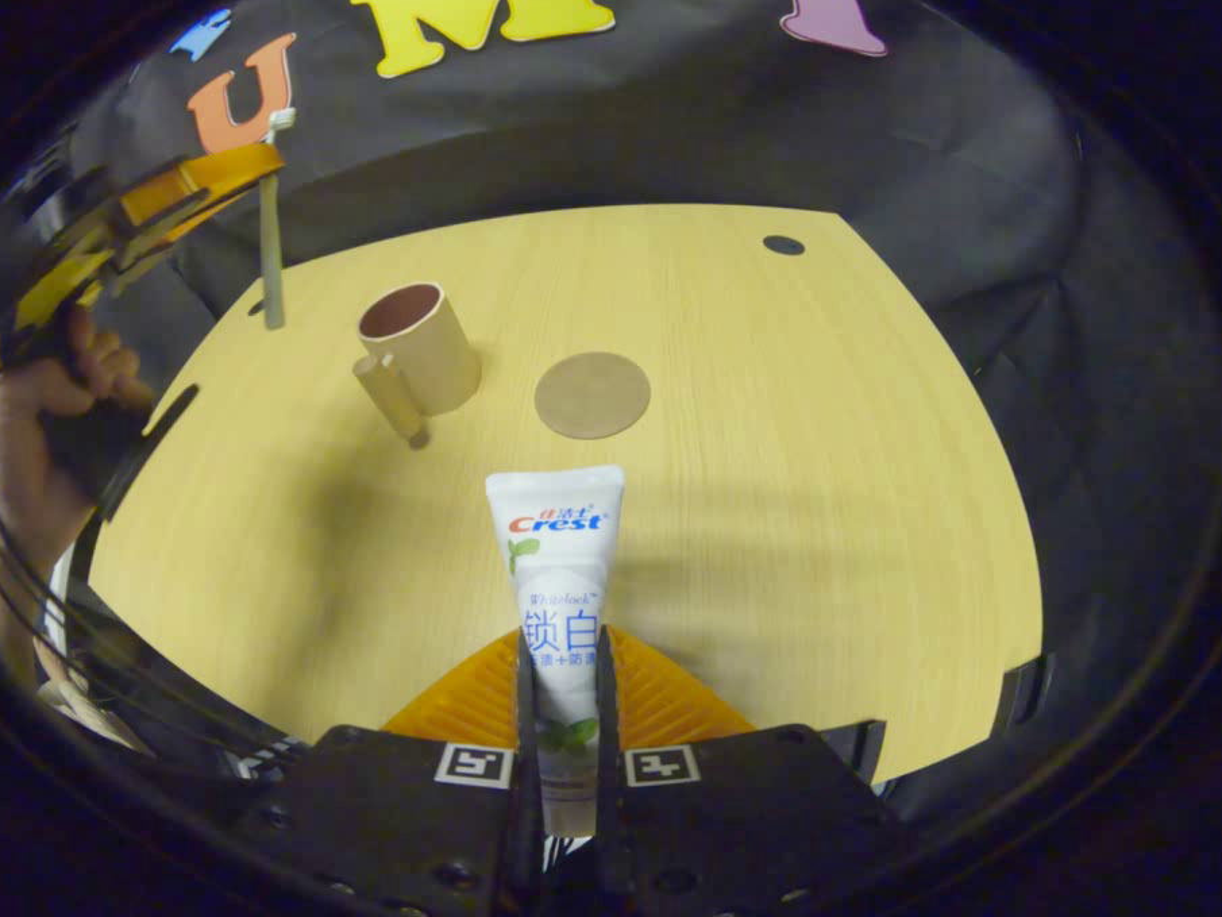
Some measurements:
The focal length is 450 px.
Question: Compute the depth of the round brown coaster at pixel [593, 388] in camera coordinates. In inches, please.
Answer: 14.2 inches.

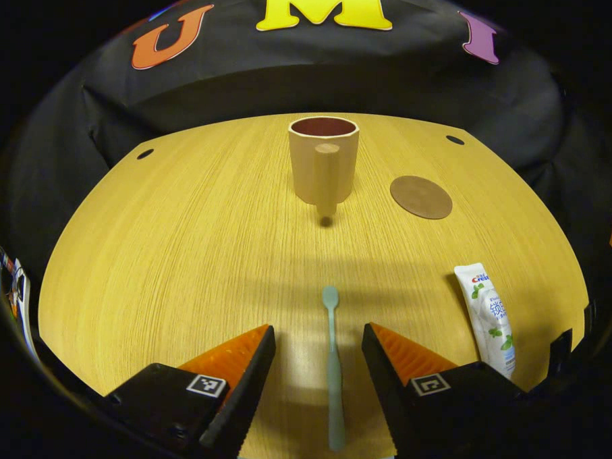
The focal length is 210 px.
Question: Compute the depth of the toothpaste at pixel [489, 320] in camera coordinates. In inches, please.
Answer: 4.8 inches.

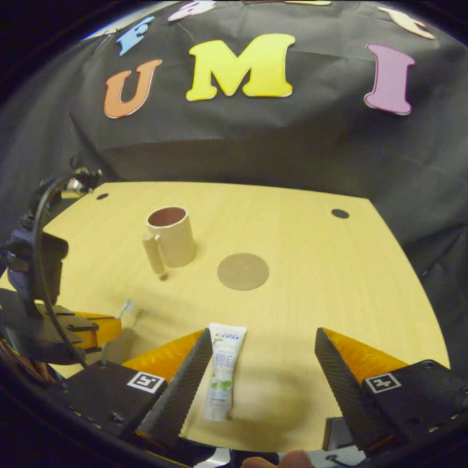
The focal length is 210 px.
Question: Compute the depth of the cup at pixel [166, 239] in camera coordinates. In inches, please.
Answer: 13.4 inches.

